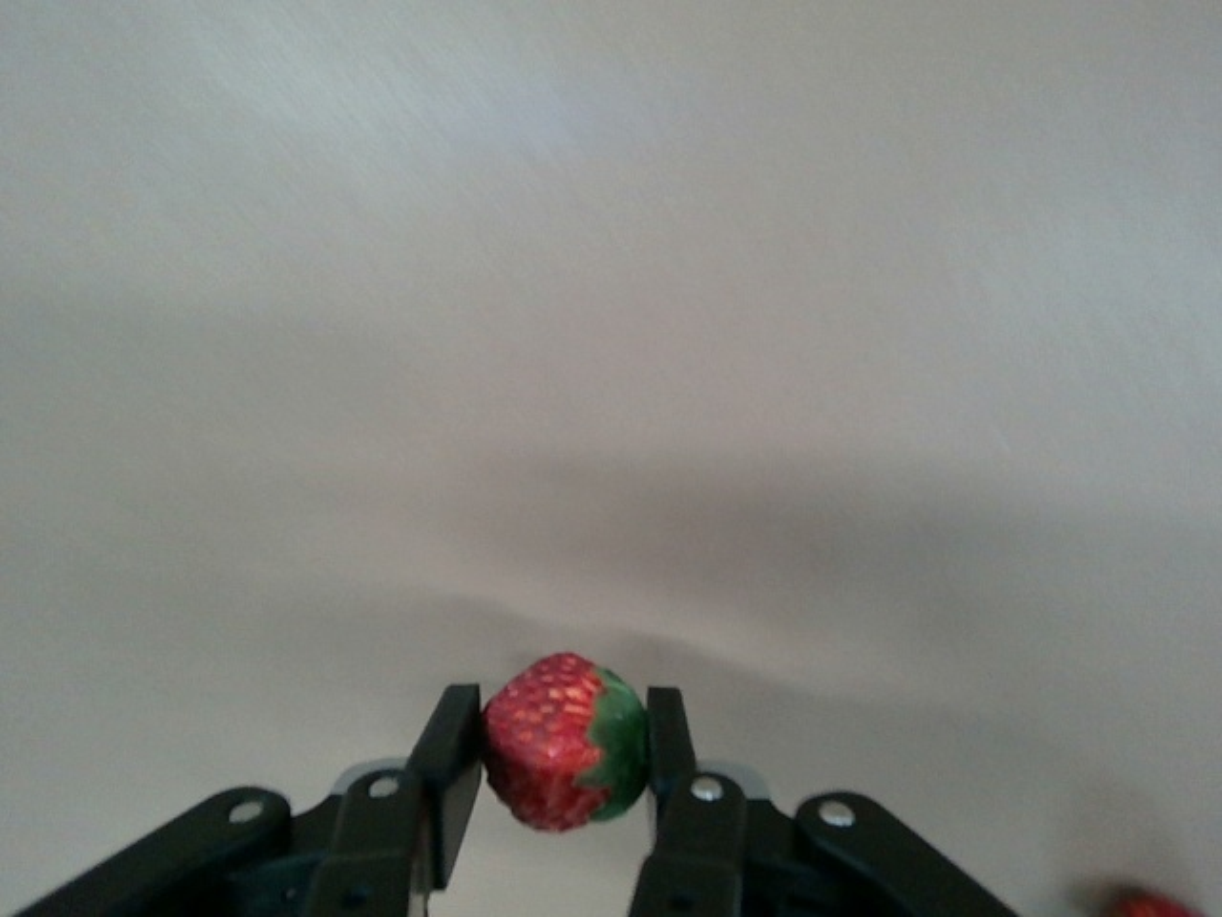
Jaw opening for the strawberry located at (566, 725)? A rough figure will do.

3 centimetres

